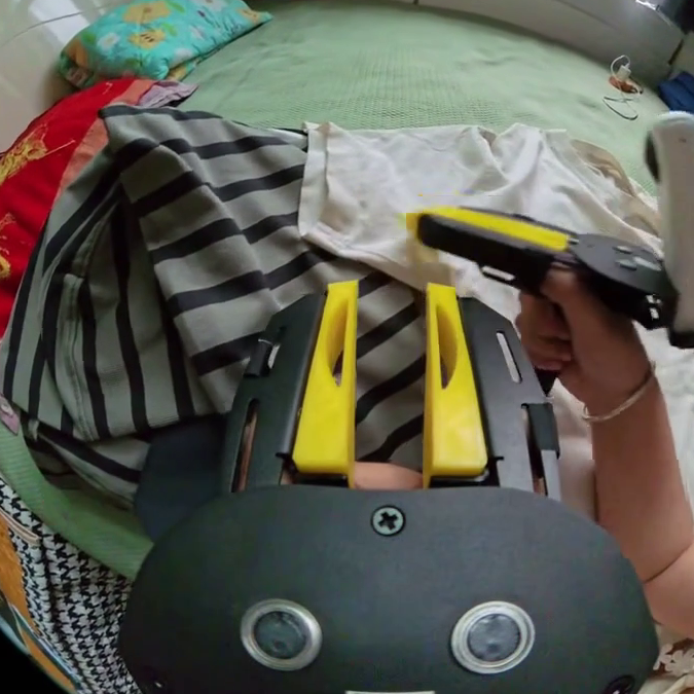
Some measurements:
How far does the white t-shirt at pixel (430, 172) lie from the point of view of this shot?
0.288 metres from the camera.

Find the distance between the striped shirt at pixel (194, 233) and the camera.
Maybe 0.162 metres.

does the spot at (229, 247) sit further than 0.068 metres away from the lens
Yes.

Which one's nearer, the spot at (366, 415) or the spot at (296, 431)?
That would be the spot at (296, 431).

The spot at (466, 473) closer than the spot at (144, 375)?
Yes.

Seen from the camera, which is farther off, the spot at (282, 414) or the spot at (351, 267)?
I think the spot at (351, 267).

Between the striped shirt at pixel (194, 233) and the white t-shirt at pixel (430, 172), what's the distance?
Around 0.268 metres.

